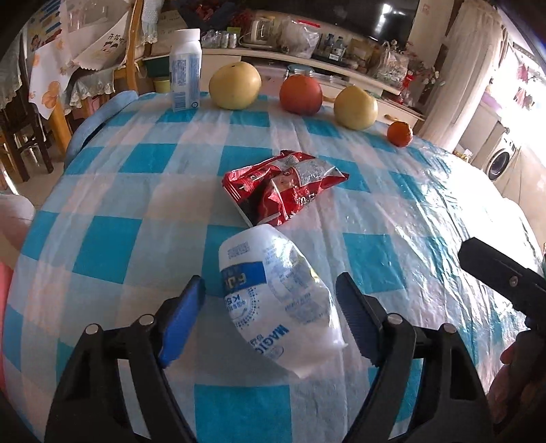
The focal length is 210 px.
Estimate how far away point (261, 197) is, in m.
0.15
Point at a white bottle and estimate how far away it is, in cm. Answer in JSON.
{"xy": [184, 59], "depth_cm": 20.9}
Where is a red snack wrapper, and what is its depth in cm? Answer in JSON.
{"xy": [270, 191], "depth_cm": 15.3}
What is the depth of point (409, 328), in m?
0.06
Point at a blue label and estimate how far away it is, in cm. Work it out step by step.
Position in the image: (241, 276)
Edges: (223, 282), (264, 269)
Apparent size = √((264 − 223)² + (282 − 269)²) = 43 px
True size ≈ 2.4 cm
Depth = focal length × true size / apparent size = 210 × 2.4 / 43 = 11.7 cm
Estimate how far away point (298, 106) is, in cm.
29.8
